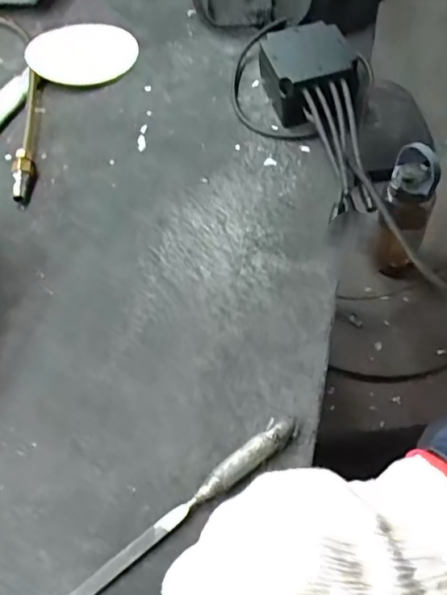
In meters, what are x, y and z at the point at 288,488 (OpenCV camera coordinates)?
(0.030, 0.089, 0.254)

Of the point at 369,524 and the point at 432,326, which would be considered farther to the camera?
the point at 432,326

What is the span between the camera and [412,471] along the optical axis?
0.26 metres

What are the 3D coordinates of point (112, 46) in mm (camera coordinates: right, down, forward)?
(-121, -275, 610)

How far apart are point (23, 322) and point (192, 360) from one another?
13.5 cm

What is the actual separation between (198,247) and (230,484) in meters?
0.20

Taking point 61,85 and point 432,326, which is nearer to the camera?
point 61,85

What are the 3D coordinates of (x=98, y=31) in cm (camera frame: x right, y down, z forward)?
(-14.1, -29.9, 62.7)

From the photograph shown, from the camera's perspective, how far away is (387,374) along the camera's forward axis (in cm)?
123.6

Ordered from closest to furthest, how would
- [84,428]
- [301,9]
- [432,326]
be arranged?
1. [84,428]
2. [301,9]
3. [432,326]

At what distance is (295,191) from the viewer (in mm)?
478

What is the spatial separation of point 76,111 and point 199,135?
135 millimetres

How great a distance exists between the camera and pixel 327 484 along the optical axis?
25.3cm

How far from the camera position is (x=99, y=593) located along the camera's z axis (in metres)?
0.32

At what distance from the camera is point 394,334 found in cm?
135.4

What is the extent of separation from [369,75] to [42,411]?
1.410 ft

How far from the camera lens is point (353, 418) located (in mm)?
1202

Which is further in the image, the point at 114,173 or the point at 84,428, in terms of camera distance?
the point at 114,173

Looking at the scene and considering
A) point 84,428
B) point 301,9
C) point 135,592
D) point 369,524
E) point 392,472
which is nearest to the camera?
point 369,524

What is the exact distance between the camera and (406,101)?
6.876 ft

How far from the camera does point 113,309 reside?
42.6 centimetres

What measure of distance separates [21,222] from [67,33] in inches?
10.31

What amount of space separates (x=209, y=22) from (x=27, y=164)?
28.1cm
